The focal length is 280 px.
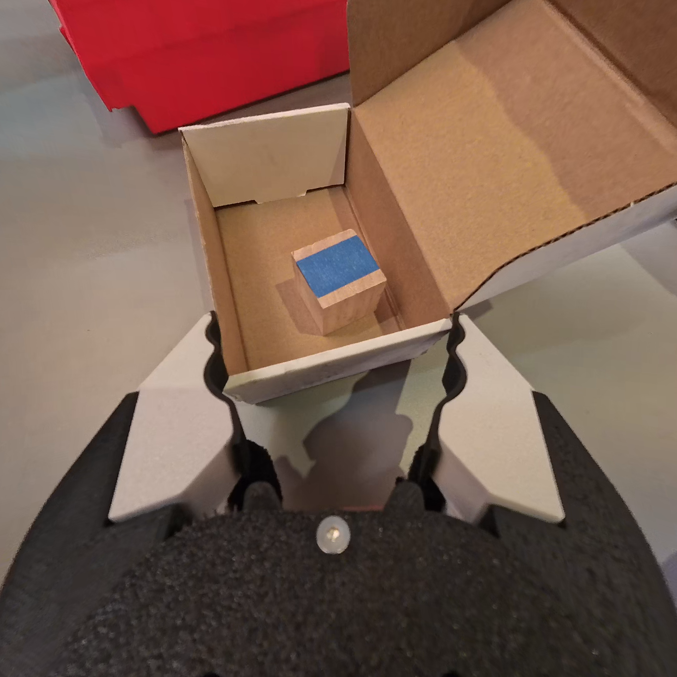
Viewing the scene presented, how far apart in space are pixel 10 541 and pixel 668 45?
34.9 centimetres

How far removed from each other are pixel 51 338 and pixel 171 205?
118 millimetres

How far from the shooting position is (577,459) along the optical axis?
6.5cm

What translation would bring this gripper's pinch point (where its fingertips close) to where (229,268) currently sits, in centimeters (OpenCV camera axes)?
(-7.3, -3.2, 4.0)

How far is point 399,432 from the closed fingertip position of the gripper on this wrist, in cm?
7.9

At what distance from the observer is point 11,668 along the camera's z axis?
4.0 centimetres

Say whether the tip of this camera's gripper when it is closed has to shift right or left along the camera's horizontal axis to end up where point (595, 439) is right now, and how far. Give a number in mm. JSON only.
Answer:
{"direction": "right", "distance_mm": 150}

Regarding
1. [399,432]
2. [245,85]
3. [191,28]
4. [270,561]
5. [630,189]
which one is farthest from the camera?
[245,85]

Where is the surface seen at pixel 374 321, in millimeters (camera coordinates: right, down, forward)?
(23, -11, 184)

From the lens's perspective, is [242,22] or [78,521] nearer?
[78,521]

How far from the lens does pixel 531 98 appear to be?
13.3 centimetres

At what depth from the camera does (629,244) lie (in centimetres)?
21.5

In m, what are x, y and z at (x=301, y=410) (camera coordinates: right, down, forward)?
(-0.021, 0.042, 0.165)

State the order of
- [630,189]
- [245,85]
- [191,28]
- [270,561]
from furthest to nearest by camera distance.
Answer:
[245,85], [191,28], [630,189], [270,561]

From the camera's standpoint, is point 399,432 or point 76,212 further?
point 76,212

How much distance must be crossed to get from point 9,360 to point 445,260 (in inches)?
9.95

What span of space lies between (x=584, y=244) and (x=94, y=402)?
0.795ft

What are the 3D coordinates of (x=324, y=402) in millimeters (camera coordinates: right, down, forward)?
(-8, 38, 167)

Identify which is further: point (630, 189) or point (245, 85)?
point (245, 85)

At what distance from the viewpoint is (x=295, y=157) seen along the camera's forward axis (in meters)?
0.19

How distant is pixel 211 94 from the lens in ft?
0.75

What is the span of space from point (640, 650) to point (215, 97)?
1.111 ft

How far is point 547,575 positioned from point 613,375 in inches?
7.54

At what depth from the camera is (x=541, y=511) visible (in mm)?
56

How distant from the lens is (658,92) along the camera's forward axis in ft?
0.36

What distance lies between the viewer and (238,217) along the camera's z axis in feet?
0.68

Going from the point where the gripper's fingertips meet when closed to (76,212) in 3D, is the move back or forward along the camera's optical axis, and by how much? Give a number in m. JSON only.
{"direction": "forward", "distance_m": 0.054}
